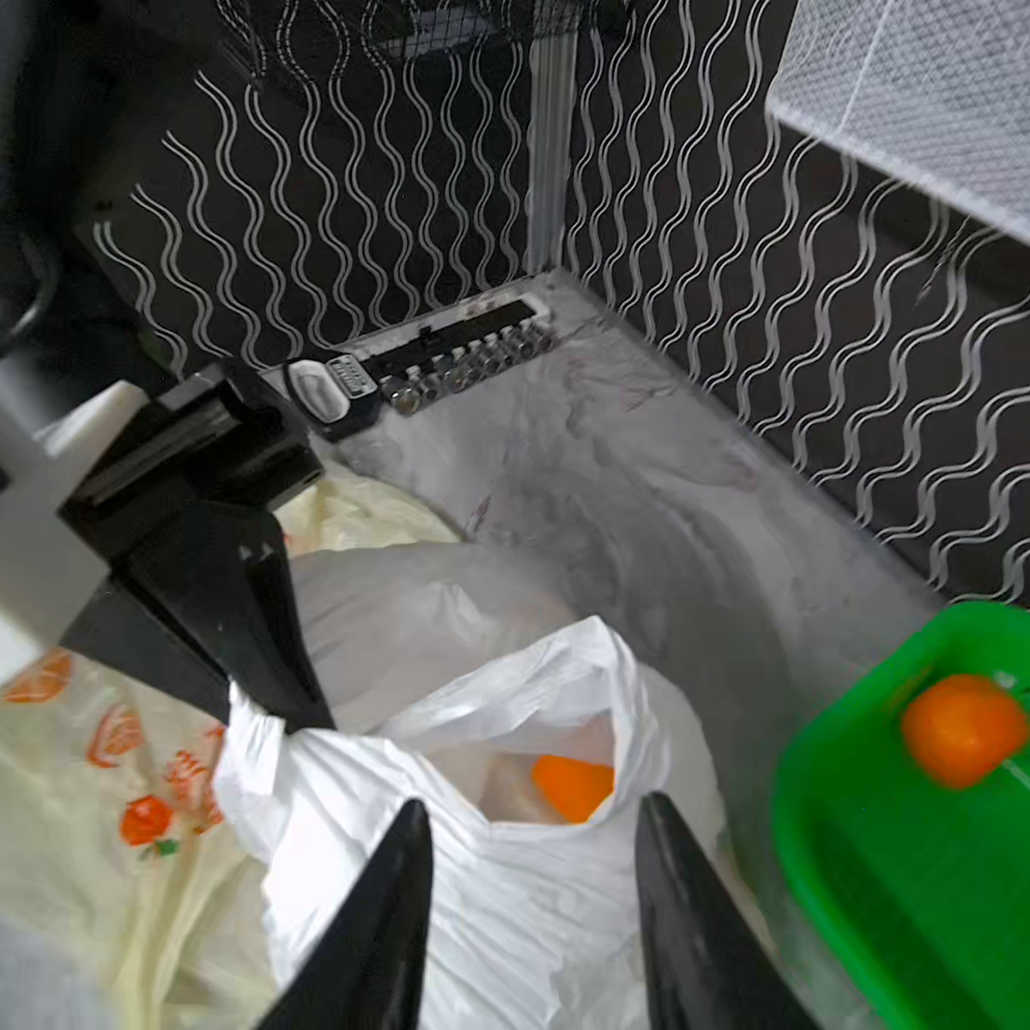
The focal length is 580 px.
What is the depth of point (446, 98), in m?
0.651
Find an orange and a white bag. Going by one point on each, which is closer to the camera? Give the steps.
Orange: at (968, 727), depth ≈ 38.3 cm
White bag: at (533, 924), depth ≈ 15.3 cm
Depths: 15.3 < 38.3
Answer: white bag
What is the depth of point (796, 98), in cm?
35.1
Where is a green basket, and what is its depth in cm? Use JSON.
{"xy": [939, 885], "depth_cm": 38.1}
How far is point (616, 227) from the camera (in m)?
0.728
